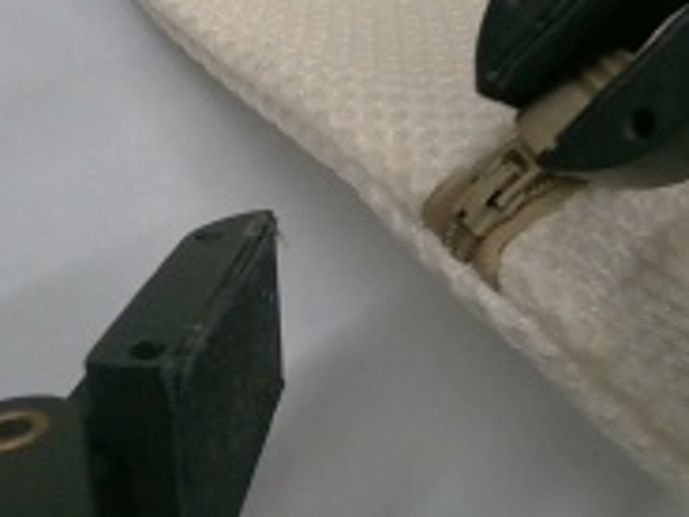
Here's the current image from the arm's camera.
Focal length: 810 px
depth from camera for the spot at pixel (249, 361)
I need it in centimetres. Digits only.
8.7

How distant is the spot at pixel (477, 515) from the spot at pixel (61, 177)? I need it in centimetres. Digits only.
8.6

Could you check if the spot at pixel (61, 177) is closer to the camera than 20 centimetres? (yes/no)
yes

